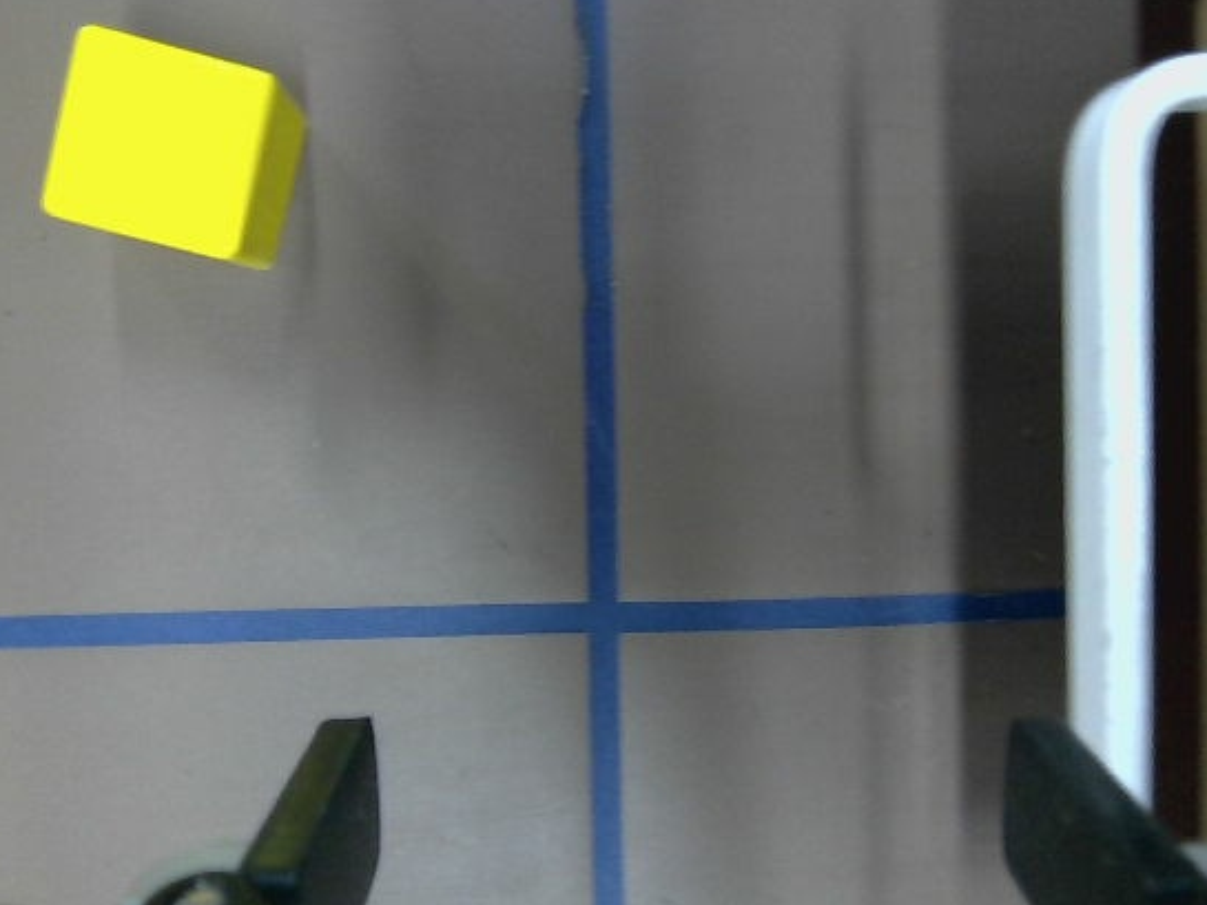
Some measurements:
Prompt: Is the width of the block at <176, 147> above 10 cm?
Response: no

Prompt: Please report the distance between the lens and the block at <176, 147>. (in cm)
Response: 25.3

